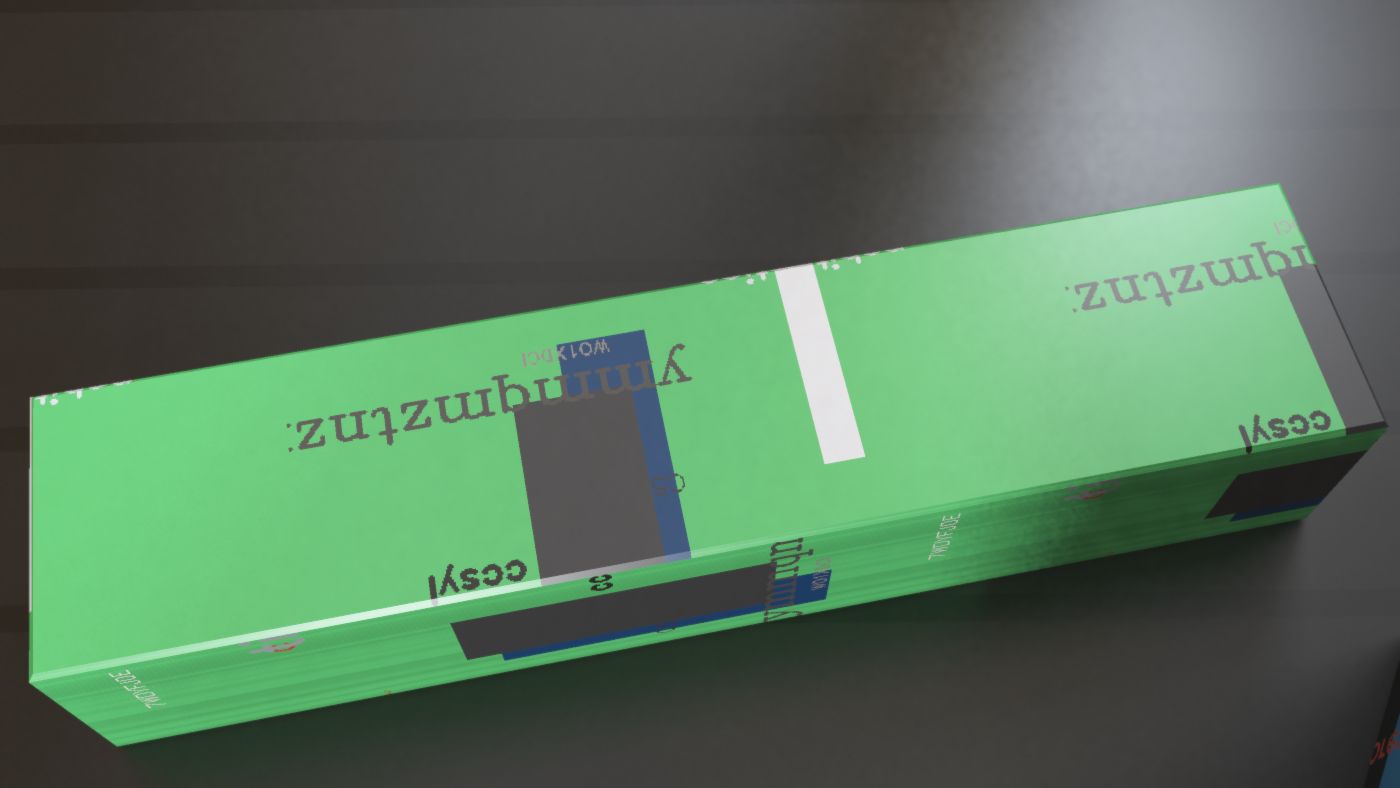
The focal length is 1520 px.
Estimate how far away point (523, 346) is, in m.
0.230
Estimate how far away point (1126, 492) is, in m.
0.226
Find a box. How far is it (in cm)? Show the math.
Position in the image: (680, 462)
Endpoints: (29, 579), (1354, 351)
Size in the image = sqrt((1354 - 29)**2 + (579 - 351)**2) = 1344 px
True size ~ 19.5 cm
Distance = focal length * true size / size in the image = 1520 * 19.5 / 1344 = 22.1 cm
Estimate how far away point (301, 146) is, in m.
0.291
